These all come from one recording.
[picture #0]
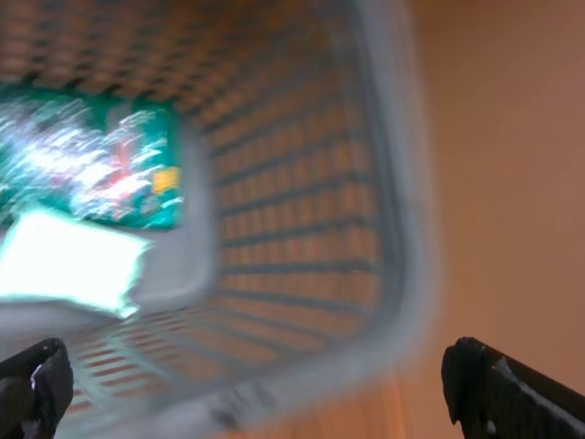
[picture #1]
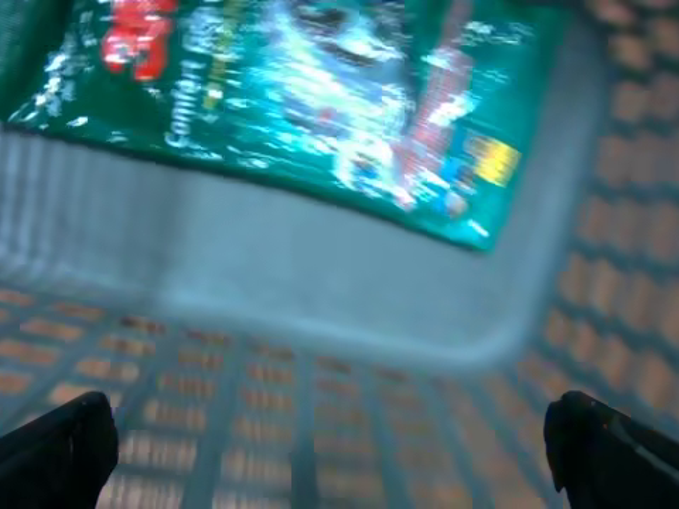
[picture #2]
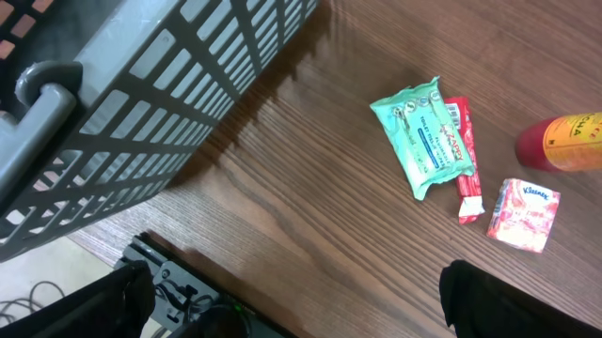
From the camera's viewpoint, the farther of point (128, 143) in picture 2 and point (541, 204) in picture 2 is point (541, 204) in picture 2.
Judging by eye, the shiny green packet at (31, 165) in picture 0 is 13.7 inches from the camera.
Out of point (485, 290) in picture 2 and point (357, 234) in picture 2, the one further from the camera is point (357, 234) in picture 2.
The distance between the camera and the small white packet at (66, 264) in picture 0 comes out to 14.0 inches.
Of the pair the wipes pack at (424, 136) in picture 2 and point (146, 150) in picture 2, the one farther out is the wipes pack at (424, 136) in picture 2.
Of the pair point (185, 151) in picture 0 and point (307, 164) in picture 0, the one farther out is point (185, 151) in picture 0.
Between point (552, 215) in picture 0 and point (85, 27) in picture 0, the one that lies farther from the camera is point (552, 215) in picture 0.
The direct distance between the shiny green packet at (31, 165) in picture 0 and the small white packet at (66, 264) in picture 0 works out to 3.8 inches.
